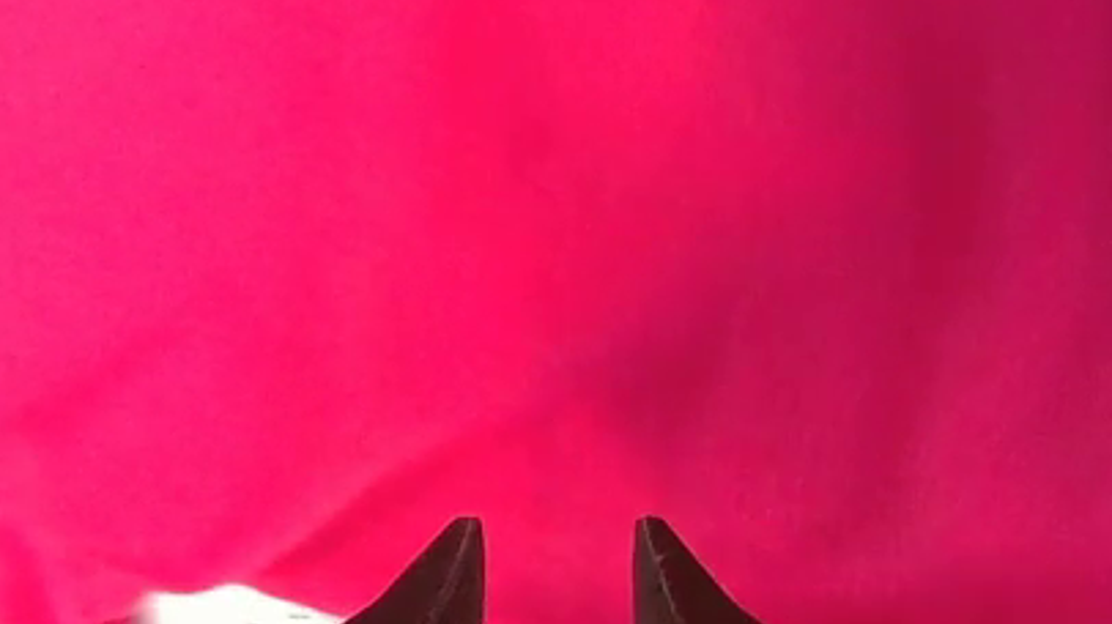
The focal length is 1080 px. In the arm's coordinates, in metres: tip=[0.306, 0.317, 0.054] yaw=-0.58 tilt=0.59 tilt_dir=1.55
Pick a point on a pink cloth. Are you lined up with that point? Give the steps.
Pink cloth: at (872, 157)
Going straight down, the gripper lands at: (629, 441)
Gap right in the image ≈ 0.036 m
Gap up in the image ≈ 0.050 m
Image right, in the arm's axes = (cos(yaw), sin(yaw)) = (cos(-0.58), sin(-0.58)) = (0.836, -0.548)
Image up, in the arm's axes = (-sin(yaw), cos(yaw)) = (0.548, 0.836)
Move = gap right · image right + gap up · image up = 0.036 · (0.836, -0.548) + 0.050 · (0.548, 0.836) = (0.057, 0.022) m
Goal = tip + move = (0.306, 0.317) + (0.057, 0.022) = (0.363, 0.339) m
Length of the move = √(0.057² + 0.022²) = 0.061 m
Lined up (within 0.02 m)? 0.061 ≥ 0.02, so no
